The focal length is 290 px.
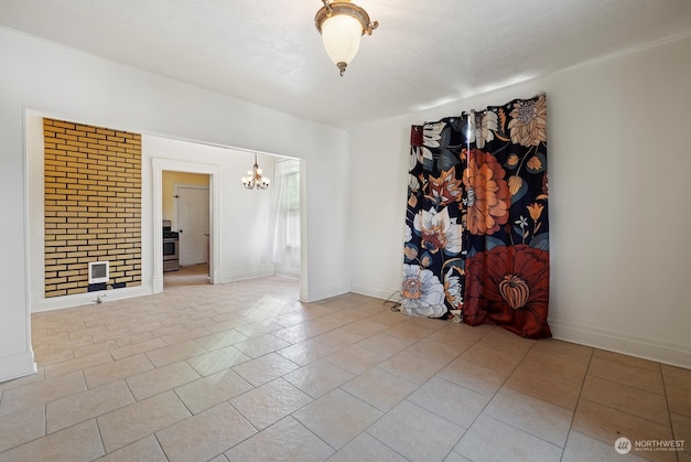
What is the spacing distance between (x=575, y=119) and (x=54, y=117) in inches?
184

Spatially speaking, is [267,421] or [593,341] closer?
[267,421]

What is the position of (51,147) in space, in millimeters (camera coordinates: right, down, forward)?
(-4020, -1144, 3986)

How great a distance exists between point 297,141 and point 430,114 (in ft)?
6.07

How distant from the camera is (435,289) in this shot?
3686mm

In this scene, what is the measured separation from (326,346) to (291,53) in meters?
2.67

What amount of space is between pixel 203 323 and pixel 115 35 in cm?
287

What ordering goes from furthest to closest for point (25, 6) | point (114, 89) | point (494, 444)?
point (114, 89) → point (25, 6) → point (494, 444)

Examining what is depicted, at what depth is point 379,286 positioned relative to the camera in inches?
179

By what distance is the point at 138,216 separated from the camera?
474 cm

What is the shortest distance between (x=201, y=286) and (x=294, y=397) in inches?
162

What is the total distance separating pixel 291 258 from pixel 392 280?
8.81ft

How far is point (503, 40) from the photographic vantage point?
2363 millimetres

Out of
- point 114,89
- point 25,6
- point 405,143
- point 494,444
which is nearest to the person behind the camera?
point 494,444

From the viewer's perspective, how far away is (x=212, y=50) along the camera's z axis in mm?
2469

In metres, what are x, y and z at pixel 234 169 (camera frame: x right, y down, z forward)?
(-2.28, -1.26, 5.98)

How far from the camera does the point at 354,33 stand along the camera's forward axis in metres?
1.71

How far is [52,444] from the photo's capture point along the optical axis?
1.59 m

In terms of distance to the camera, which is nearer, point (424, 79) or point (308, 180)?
point (424, 79)

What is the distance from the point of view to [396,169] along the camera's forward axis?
431 centimetres

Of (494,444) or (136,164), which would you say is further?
(136,164)

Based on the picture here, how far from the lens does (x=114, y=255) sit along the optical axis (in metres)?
4.51

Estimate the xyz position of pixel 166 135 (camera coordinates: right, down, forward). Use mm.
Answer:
(-1800, -967, 2948)
